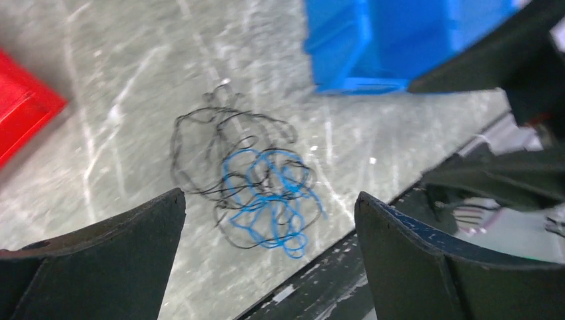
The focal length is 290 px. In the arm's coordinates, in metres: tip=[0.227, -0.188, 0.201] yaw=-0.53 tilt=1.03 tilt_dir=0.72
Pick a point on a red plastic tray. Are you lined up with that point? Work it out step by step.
Red plastic tray: pixel (30, 103)
Spot straight below the gripper: (197, 186)
Error right in the image ≈ -0.138 m
Error up in the image ≈ 0.067 m
Image right, in the arm's axes = (cos(yaw), sin(yaw)) = (cos(-0.53), sin(-0.53)) = (0.863, -0.506)
Image up, in the arm's axes = (-sin(yaw), cos(yaw)) = (0.506, 0.863)
Move = error right × image right + error up × image up = -0.138 × (0.863, -0.506) + 0.067 × (0.506, 0.863) = (-0.085, 0.128) m
Target = tip + move = (0.227, -0.188) + (-0.085, 0.128) = (0.142, -0.060) m
Distance to move = √((-0.085)² + 0.128²) = 0.154 m
Lined up (within 0.02 m)? 0.154 ≥ 0.02, so no
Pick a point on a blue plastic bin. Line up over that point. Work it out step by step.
Blue plastic bin: pixel (377, 41)
Spot straight below the gripper: (197, 186)
Error right in the image ≈ 0.260 m
Error up in the image ≈ 0.219 m
Image right, in the arm's axes = (cos(yaw), sin(yaw)) = (cos(-0.53), sin(-0.53)) = (0.863, -0.506)
Image up, in the arm's axes = (-sin(yaw), cos(yaw)) = (0.506, 0.863)
Move = error right × image right + error up × image up = 0.260 × (0.863, -0.506) + 0.219 × (0.506, 0.863) = (0.335, 0.057) m
Target = tip + move = (0.227, -0.188) + (0.335, 0.057) = (0.562, -0.131) m
Distance to move = √(0.335² + 0.057²) = 0.340 m
Already lined up (within 0.02 m)? 0.340 ≥ 0.02, so no
